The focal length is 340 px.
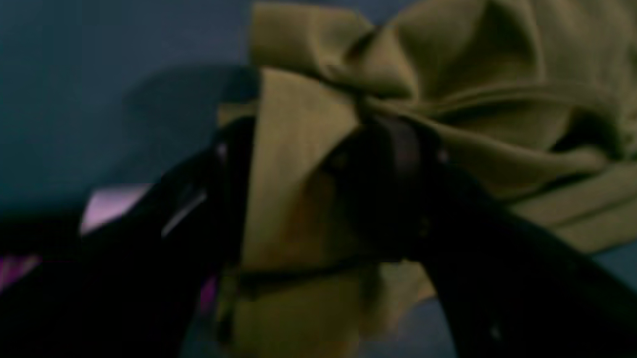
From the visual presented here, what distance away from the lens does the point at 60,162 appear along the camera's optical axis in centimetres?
11.1

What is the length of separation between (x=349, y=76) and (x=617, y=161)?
0.147 m

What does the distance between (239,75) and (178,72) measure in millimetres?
21

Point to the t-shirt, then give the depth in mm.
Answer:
(529, 57), 136 mm

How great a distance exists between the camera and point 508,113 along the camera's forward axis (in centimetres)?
13.9

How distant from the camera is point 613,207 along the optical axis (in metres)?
0.167

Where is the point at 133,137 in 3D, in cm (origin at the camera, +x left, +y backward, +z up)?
(6.3, -11.6, 1.4)

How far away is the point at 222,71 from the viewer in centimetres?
12.2

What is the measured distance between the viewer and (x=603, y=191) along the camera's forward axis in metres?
0.160

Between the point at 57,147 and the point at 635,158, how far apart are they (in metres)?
0.255

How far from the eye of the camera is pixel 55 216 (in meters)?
0.112

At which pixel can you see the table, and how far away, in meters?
(48,39), 0.108 meters

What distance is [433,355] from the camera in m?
0.154

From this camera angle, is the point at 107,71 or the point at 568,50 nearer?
the point at 107,71

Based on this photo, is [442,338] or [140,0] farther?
[442,338]

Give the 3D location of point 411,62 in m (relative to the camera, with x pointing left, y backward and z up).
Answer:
(-0.035, -0.126, 0.044)

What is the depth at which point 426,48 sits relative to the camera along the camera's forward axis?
12.6cm

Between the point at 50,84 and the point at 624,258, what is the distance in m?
0.267
